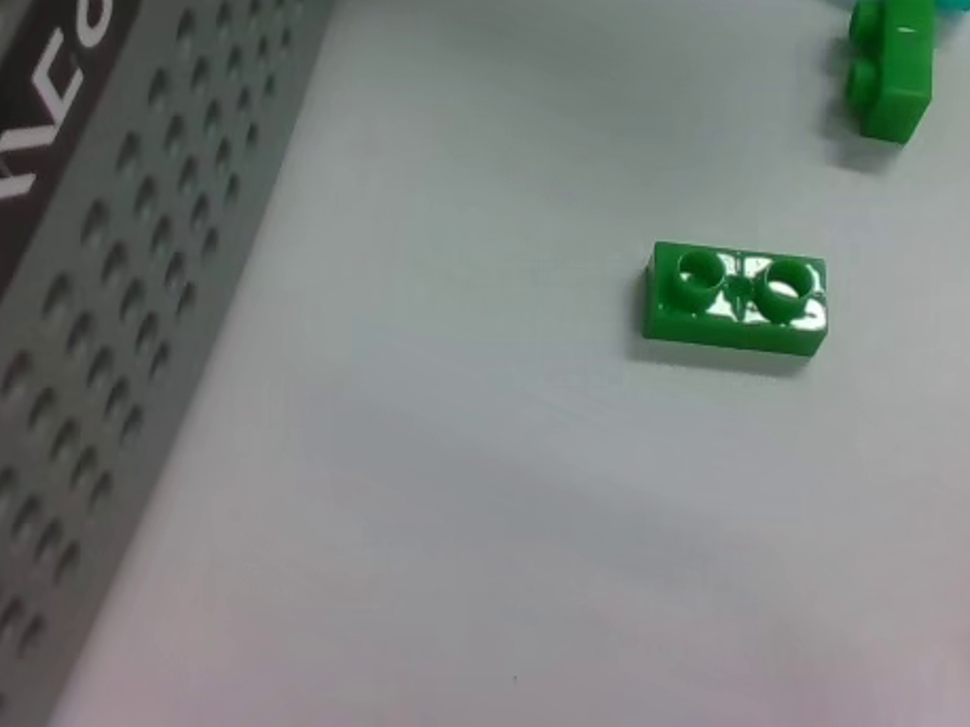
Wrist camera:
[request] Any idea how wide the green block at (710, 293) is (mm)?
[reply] 17 millimetres.
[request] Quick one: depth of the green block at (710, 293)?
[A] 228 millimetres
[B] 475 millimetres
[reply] [A] 228 millimetres
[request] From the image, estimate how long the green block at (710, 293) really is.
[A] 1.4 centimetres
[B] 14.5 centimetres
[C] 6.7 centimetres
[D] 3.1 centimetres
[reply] [D] 3.1 centimetres
